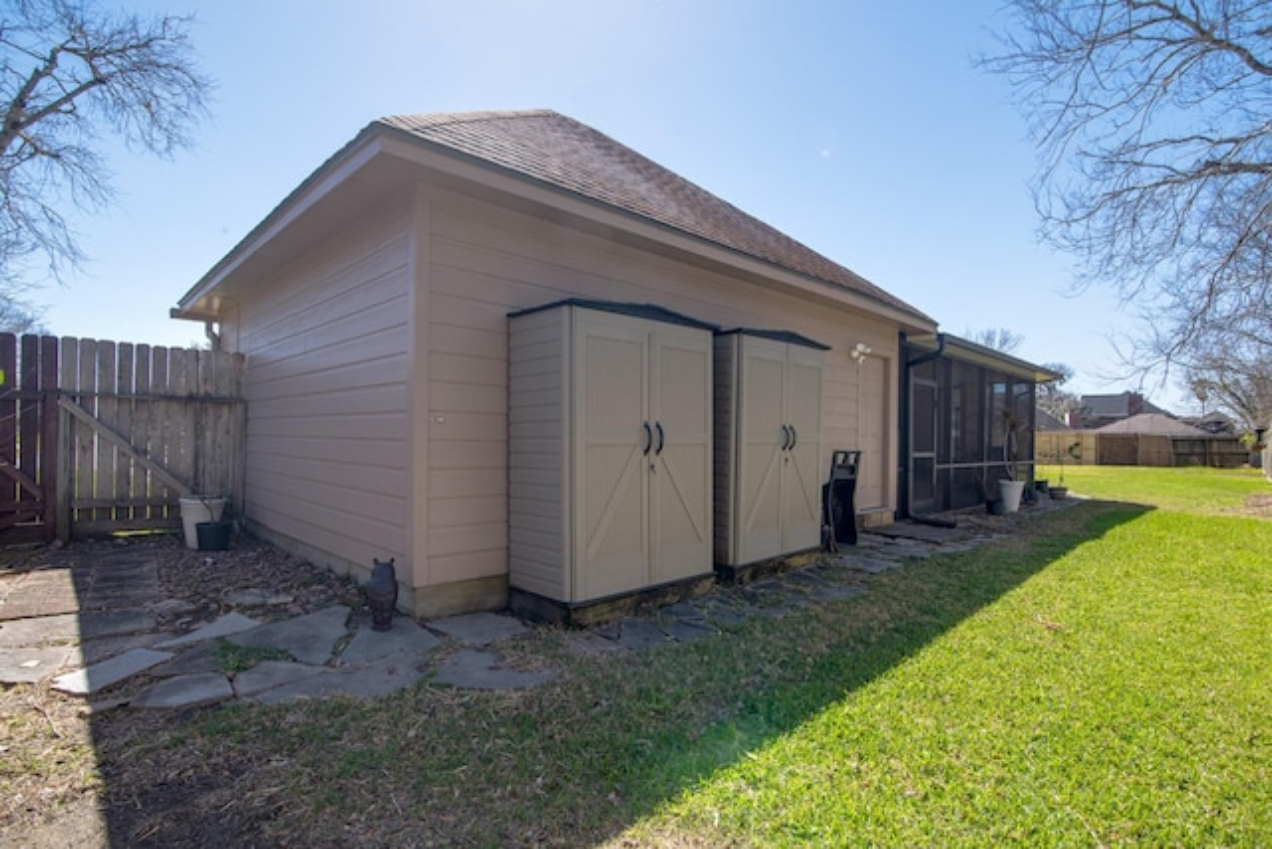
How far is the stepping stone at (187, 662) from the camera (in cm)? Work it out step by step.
Edges: (152, 671), (220, 664)
Physical span ≈ 34.1 cm
Span in pixels = √((220 - 152)² + (671 - 664)²) = 68 px
Focal length ≈ 620 px
Depth = focal length · physical span / span in pixels = 620 · 34.1 / 68 = 310.9 cm
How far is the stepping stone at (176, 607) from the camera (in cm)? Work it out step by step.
Edges: (153, 610), (195, 605)
Physical span ≈ 28.2 cm
Span in pixels = √((195 - 153)² + (610 - 605)²) = 42 px
Depth = focal length · physical span / span in pixels = 620 · 28.2 / 42 = 416.3 cm
